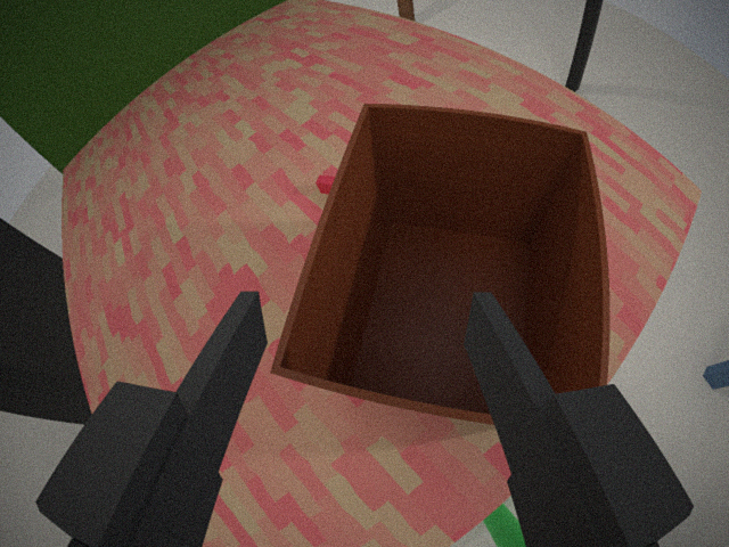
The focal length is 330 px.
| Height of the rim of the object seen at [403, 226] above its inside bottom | 15.0 centimeters |
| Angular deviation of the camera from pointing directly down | 25 degrees |
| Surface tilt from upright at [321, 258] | 0 degrees |
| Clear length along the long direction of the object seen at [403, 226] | 17.0 centimeters |
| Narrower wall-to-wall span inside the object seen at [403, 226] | 14.3 centimeters |
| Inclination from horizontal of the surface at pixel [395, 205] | 90 degrees |
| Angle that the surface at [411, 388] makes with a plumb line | 90 degrees |
